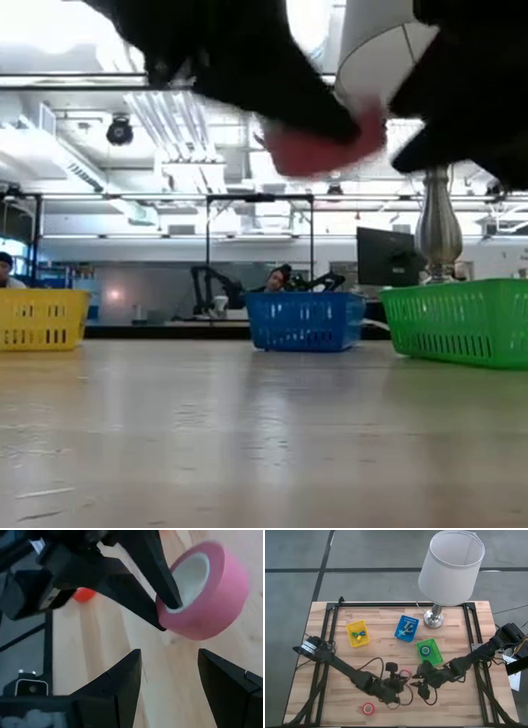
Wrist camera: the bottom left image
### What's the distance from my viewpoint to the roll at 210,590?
10.0 centimetres

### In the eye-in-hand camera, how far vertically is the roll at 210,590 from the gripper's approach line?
Up: 4.0 centimetres

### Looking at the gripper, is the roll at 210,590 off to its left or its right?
Right

